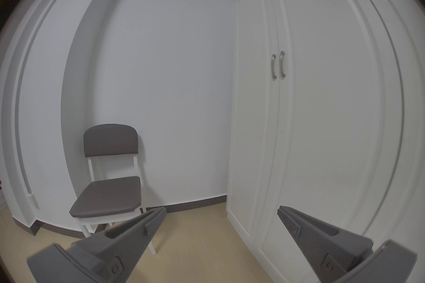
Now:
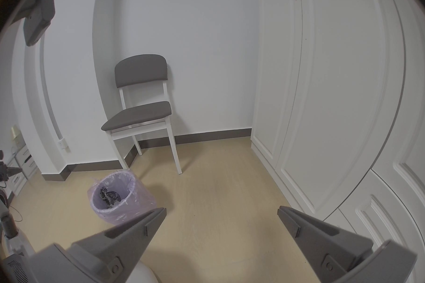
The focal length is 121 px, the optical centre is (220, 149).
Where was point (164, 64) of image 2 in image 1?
[135, 136]
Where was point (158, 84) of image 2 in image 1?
[129, 157]
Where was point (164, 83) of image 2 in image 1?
[135, 156]
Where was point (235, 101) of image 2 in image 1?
[208, 172]
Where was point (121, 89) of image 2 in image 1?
[89, 159]
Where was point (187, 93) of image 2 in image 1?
[159, 166]
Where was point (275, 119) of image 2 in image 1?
[249, 201]
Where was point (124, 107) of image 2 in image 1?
[92, 179]
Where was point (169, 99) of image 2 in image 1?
[139, 173]
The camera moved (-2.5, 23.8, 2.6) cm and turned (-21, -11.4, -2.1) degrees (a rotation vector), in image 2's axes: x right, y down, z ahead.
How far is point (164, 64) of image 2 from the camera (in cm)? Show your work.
Match in image 1: (135, 136)
Lens distortion: too large to triangulate
Depth by eye ≈ 70.7 cm
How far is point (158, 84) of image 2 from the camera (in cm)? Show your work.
Match in image 1: (129, 157)
Lens distortion: too large to triangulate
Depth by eye ≈ 81.6 cm
